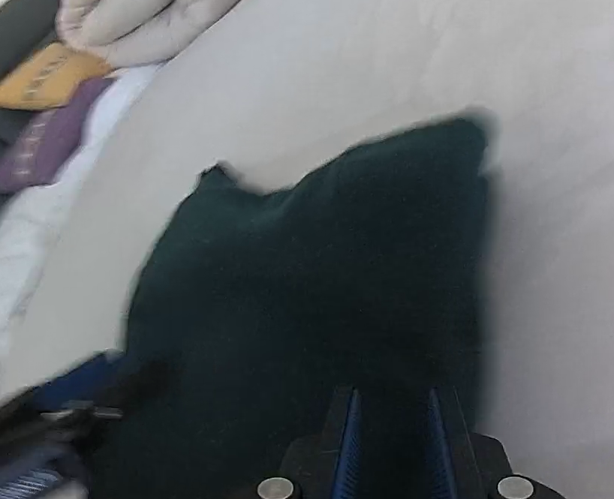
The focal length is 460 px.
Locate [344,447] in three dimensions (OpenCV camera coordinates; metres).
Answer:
(0.007, 0.040, 0.088)

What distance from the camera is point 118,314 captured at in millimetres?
430

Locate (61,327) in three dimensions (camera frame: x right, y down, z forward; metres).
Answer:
(-0.345, 0.099, 0.572)

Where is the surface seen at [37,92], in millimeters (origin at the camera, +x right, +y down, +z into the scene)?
(-894, -513, 1256)

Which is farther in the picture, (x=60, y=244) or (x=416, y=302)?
(x=60, y=244)

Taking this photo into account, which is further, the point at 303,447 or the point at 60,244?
the point at 60,244

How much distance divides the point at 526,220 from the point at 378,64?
0.716 ft

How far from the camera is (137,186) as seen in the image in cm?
60.9

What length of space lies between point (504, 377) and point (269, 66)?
46.7cm

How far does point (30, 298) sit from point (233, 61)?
2.084ft

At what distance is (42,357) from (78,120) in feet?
2.660

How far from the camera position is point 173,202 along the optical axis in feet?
1.541

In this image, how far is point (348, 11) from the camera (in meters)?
0.455

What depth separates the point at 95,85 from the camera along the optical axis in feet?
3.933

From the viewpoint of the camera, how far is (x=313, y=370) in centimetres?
16.1

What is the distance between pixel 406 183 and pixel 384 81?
0.175 meters

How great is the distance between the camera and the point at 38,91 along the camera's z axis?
49.60 inches

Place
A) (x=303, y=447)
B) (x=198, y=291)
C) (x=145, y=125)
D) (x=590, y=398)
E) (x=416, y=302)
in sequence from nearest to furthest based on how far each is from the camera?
(x=303, y=447) → (x=590, y=398) → (x=416, y=302) → (x=198, y=291) → (x=145, y=125)

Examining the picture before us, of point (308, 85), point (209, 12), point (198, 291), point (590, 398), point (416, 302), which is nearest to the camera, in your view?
point (590, 398)

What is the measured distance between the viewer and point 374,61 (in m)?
0.348

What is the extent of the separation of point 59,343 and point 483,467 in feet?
1.981

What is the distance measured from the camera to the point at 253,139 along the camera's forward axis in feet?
1.360

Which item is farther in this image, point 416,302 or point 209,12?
point 209,12
